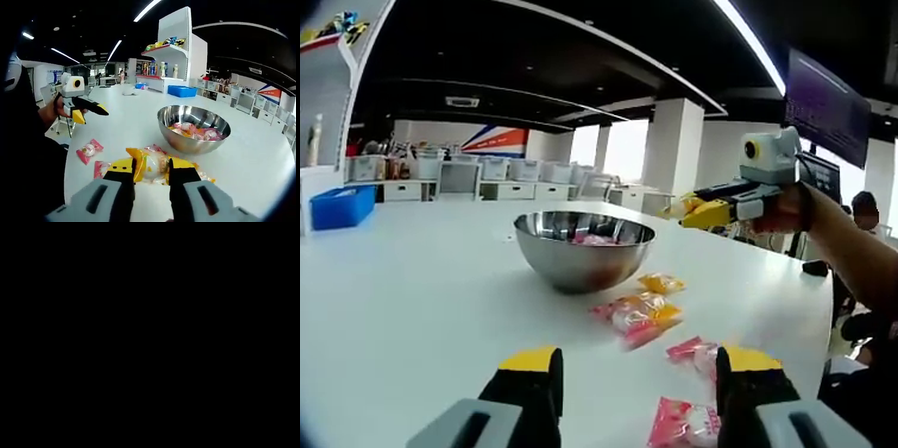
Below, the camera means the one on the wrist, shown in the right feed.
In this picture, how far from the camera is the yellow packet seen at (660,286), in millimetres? 353 mm
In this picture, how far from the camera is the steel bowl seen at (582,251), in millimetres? 263 mm
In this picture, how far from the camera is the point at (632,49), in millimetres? 2738 mm
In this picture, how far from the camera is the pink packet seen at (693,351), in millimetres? 210 mm
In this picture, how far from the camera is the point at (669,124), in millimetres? 4307 mm
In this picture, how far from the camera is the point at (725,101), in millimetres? 3941 mm
